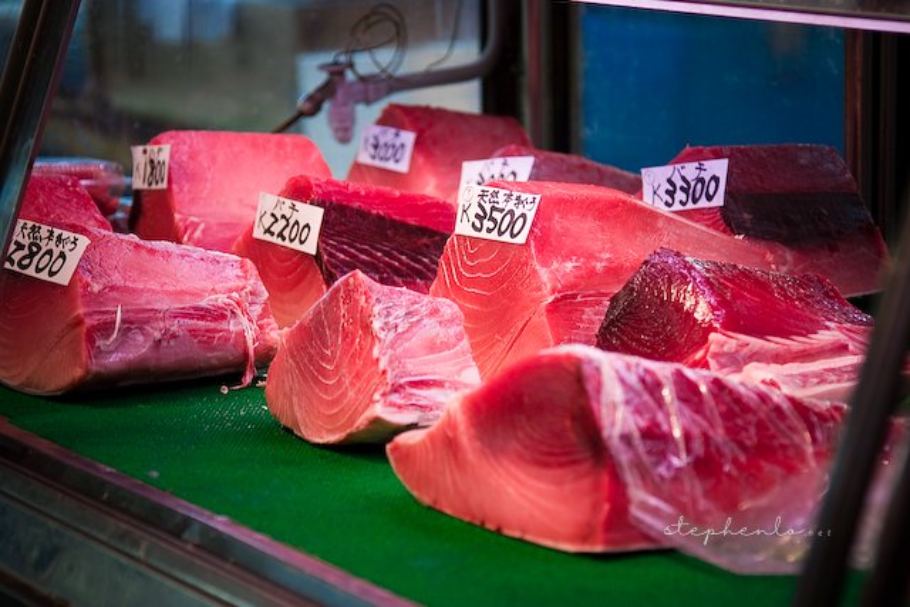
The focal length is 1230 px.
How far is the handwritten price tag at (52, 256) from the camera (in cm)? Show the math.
Endpoints: (11, 241), (79, 263)
Actual size ~ 19.6 cm
Size in the image = sqrt((79 - 11)**2 + (263 - 241)**2) = 71 px
Depth = focal length * actual size / size in the image = 1230 * 19.6 / 71 = 339.5 cm
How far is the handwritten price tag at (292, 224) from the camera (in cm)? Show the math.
Endpoints: (255, 215), (319, 232)
Actual size ~ 20.6 cm
Size in the image = sqrt((319 - 255)**2 + (232 - 215)**2) = 66 px
Depth = focal length * actual size / size in the image = 1230 * 20.6 / 66 = 383.9 cm
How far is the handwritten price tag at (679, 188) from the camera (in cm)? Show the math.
Endpoints: (642, 190), (727, 181)
Actual size ~ 26.7 cm
Size in the image = sqrt((727 - 642)**2 + (190 - 181)**2) = 85 px
Depth = focal length * actual size / size in the image = 1230 * 26.7 / 85 = 386.4 cm
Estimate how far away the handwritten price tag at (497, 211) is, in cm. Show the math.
Endpoints: (457, 207), (533, 220)
Actual size ~ 20.0 cm
Size in the image = sqrt((533 - 457)**2 + (220 - 207)**2) = 77 px
Depth = focal length * actual size / size in the image = 1230 * 20.0 / 77 = 319.5 cm
